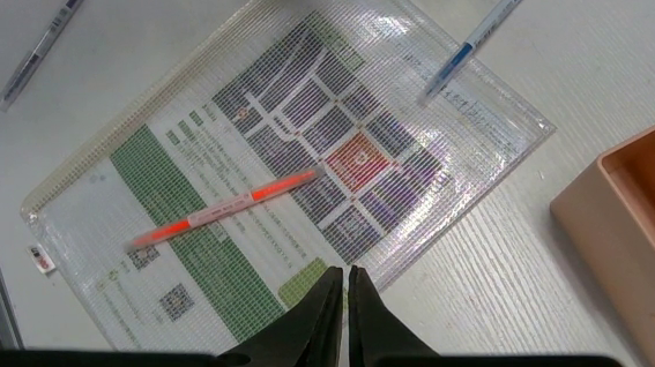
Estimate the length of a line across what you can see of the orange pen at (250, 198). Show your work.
True span ≈ 15.5 cm
Endpoints: (126, 248), (324, 170)
Span in pixels = √((324 − 126)² + (248 − 170)²) = 213 px
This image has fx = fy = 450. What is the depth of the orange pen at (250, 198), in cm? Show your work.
Depth = focal length × true span / span in pixels = 450 × 15.5 / 213 = 32.7 cm
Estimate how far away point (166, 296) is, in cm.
31.5
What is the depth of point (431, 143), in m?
0.31
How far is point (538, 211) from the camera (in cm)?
29.6
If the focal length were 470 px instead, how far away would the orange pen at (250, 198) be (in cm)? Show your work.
Depth = focal length × true span / span in pixels = 470 × 15.5 / 213 = 34.2 cm
